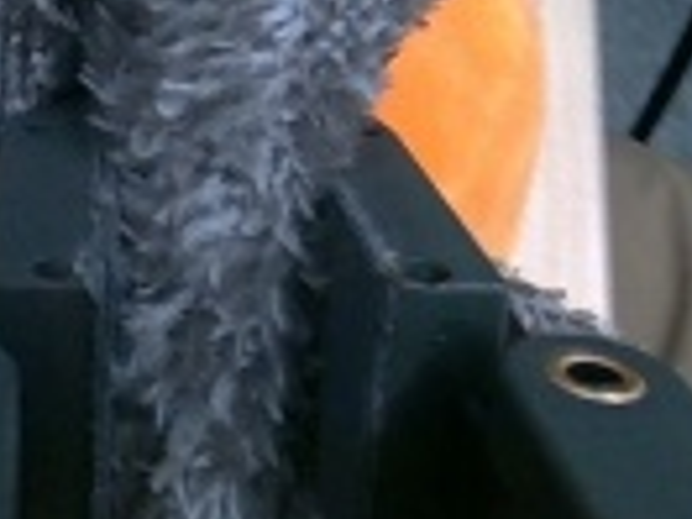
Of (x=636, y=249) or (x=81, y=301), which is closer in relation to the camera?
(x=81, y=301)

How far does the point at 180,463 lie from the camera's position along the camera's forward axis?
3.25 inches

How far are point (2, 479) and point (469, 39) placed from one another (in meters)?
0.087

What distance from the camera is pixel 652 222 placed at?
0.397 meters

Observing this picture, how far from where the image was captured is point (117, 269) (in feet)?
0.280

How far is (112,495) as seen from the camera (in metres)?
0.084

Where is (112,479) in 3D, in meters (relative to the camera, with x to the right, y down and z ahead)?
(-0.017, 0.016, 0.084)

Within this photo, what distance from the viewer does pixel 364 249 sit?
83mm

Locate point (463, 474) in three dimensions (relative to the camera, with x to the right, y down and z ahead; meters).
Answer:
(0.007, 0.014, 0.083)

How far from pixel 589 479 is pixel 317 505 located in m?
0.027

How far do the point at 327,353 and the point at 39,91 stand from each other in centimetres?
3.3

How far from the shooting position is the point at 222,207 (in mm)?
85

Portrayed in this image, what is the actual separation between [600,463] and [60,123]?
49 millimetres

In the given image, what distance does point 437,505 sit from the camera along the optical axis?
8.4cm

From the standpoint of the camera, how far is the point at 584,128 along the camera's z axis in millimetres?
277

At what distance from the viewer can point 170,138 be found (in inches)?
3.34

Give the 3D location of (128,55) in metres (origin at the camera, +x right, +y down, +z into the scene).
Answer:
(-0.017, -0.016, 0.088)

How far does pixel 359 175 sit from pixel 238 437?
23 millimetres
